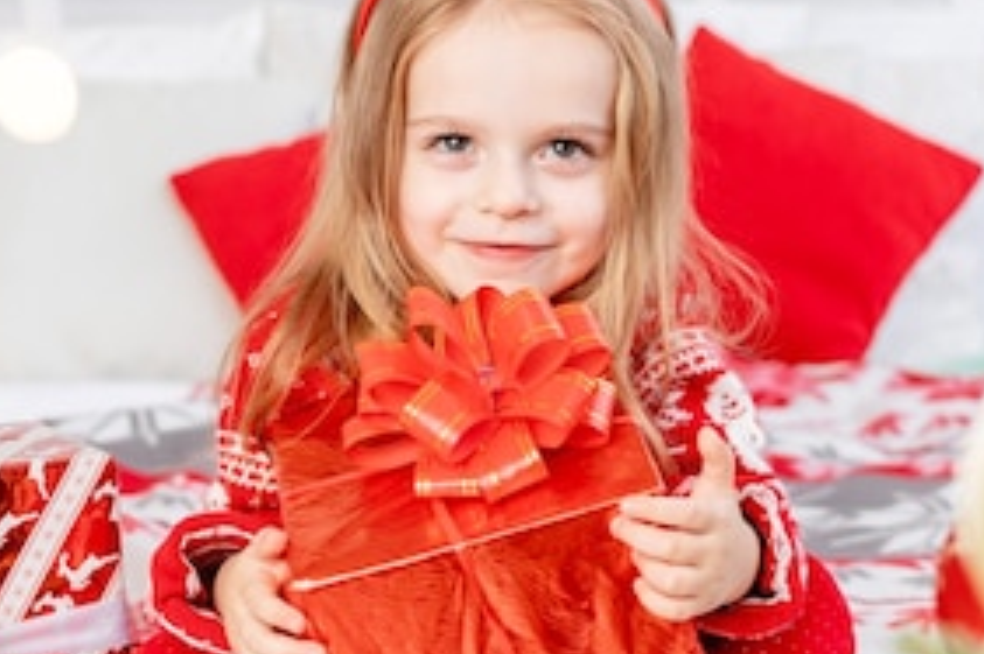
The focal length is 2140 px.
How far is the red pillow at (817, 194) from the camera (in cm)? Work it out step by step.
Endpoints: (685, 48), (973, 190)
True size ≈ 32.3 cm
Apparent size = sqrt((973 - 685)^2 + (190 - 48)^2) = 321 px
Distance = focal length * true size / apparent size = 2140 * 32.3 / 321 = 215.3 cm
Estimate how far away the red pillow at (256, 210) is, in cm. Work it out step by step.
Endpoints: (244, 152), (244, 308)
True size ≈ 15.4 cm
Apparent size = 308 - 152 = 156 px
Distance = focal length * true size / apparent size = 2140 * 15.4 / 156 = 211.3 cm
